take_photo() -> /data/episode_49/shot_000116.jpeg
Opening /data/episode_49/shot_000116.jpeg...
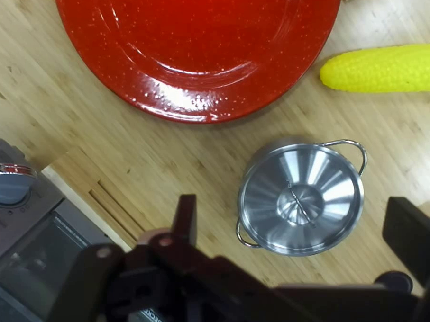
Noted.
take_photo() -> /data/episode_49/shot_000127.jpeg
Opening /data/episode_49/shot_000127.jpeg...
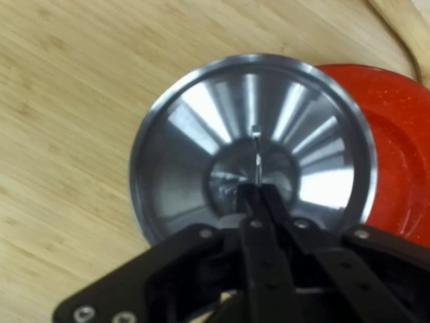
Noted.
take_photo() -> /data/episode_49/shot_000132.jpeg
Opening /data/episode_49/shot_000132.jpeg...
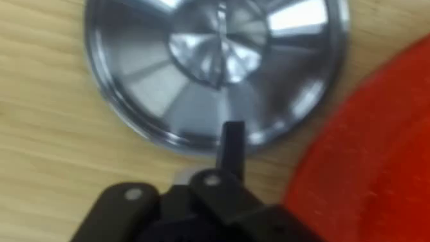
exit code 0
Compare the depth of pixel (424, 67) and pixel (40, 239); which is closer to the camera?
pixel (424, 67)
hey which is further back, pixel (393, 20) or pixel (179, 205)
pixel (393, 20)
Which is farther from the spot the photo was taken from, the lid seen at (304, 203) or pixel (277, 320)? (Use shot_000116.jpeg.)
the lid seen at (304, 203)
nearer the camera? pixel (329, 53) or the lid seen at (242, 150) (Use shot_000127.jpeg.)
the lid seen at (242, 150)
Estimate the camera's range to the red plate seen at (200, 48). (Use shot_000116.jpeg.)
~34.3 centimetres
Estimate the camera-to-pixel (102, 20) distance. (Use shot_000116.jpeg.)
~33.4 centimetres
